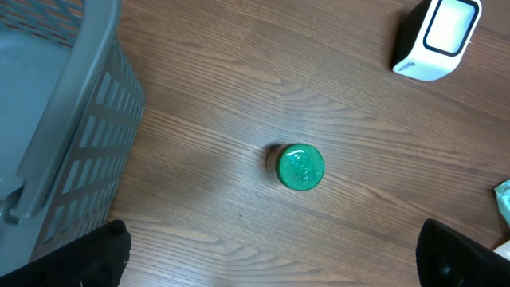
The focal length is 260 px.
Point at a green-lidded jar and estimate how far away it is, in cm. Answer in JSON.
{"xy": [296, 167], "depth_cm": 35.1}
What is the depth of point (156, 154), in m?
0.405
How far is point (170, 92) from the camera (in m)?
0.411
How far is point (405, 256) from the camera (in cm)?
46.6
